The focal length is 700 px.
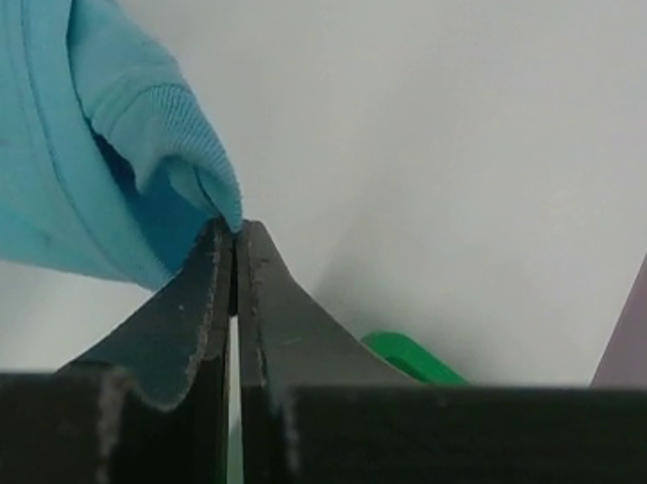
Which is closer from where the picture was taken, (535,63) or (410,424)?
(410,424)

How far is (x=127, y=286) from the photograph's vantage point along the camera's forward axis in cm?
34.4

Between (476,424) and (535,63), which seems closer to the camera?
(476,424)

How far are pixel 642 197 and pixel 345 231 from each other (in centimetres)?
22.3

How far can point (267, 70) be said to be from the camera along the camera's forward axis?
38.2cm

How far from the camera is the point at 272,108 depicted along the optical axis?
382mm

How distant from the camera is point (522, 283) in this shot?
0.446m

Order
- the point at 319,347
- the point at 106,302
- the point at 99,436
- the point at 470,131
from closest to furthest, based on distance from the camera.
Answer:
the point at 99,436 < the point at 319,347 < the point at 106,302 < the point at 470,131

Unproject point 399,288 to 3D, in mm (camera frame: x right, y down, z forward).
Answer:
(42, 26, 410)

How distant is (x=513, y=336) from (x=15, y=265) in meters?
0.291

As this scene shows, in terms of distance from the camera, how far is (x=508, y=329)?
0.440 metres

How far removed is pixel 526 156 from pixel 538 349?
0.119 metres

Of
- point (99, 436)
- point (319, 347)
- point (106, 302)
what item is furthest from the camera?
point (106, 302)

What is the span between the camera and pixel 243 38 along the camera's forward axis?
1.237 ft

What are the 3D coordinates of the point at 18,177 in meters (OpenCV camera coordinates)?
(-0.131, -0.028, 0.287)

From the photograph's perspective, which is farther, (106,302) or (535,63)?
(535,63)

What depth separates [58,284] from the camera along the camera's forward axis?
1.084 feet

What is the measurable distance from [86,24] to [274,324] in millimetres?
255

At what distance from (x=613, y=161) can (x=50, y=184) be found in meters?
0.366

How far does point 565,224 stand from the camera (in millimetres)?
463

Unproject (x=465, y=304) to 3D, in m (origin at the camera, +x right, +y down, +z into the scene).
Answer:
(0.082, 0.036, 0.428)

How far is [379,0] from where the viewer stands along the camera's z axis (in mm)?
414
